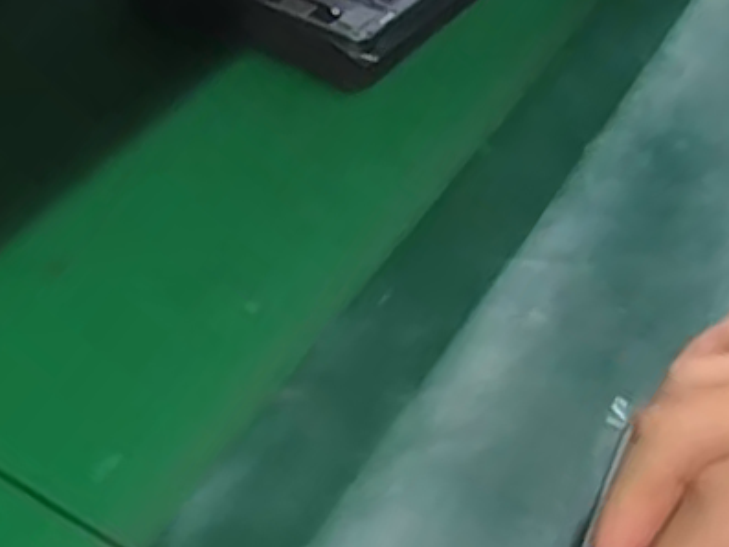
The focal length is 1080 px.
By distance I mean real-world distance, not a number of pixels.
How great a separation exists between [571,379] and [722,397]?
0.110 m

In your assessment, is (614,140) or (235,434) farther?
(614,140)

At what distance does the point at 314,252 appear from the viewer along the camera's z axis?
1.416 feet

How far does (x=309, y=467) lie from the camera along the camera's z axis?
344mm

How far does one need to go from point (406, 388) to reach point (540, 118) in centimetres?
17.1

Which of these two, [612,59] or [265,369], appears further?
[612,59]

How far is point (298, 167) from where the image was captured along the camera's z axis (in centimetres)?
46.7

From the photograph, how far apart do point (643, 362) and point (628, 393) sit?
0.047 feet

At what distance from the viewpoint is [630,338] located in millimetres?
401

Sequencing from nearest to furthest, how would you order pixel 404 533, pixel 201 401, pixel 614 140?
pixel 404 533, pixel 201 401, pixel 614 140

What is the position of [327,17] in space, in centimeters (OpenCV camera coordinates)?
(-1.7, -12.0, 50.0)

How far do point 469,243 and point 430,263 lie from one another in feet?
0.075

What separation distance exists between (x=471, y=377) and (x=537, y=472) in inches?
1.60

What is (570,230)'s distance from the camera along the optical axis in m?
0.433

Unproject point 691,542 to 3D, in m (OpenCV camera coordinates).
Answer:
(0.074, 0.060, 0.256)

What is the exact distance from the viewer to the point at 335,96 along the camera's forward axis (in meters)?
0.500

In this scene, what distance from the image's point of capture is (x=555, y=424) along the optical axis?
0.371m

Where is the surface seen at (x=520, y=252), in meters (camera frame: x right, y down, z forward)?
(0.060, -0.009, 0.423)

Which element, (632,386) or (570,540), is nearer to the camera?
(570,540)

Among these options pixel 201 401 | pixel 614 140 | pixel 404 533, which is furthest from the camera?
pixel 614 140

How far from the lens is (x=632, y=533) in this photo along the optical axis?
0.921 ft

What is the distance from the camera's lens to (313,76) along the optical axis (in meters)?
0.506

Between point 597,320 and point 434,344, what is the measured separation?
6.6cm
